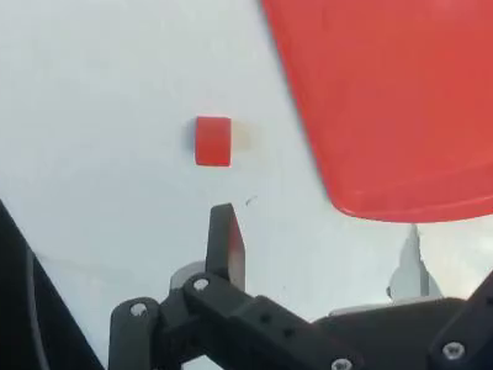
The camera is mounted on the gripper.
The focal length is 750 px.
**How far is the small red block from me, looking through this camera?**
603 mm

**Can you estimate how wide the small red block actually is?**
29 mm

